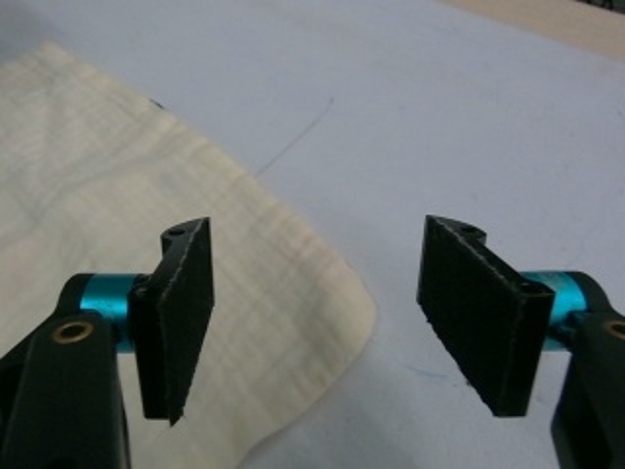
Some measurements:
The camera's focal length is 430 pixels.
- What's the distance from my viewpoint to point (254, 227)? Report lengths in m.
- 0.187 metres
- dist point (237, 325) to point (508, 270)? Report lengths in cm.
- 10.8 centimetres
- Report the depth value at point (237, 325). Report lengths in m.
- 0.162 metres
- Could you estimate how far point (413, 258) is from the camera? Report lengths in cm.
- 17.6 centimetres
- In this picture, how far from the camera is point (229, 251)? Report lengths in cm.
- 18.0 centimetres
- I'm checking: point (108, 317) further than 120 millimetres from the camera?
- no
